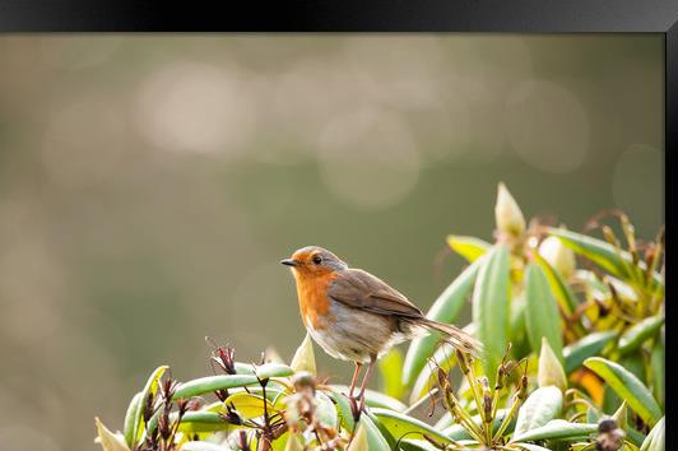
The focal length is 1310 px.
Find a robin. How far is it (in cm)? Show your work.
Pixel: (360, 312)
Endpoints: (281, 261), (474, 353)
Size in the image = √((474 − 281)² + (353 − 261)²) = 214 px
True size ≈ 15.3 cm
Depth = focal length × true size / size in the image = 1310 × 15.3 / 214 = 93.7 cm
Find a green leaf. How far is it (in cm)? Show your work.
Pixel: (492, 306)
Endpoints: (490, 375), (496, 245)
Size in the image = √((496 − 490)² + (375 − 245)²) = 130 px
True size ≈ 8.2 cm
Depth = focal length × true size / size in the image = 1310 × 8.2 / 130 = 82.6 cm
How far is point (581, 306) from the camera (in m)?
0.91
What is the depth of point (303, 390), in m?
0.63
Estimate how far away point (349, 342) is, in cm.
92.7
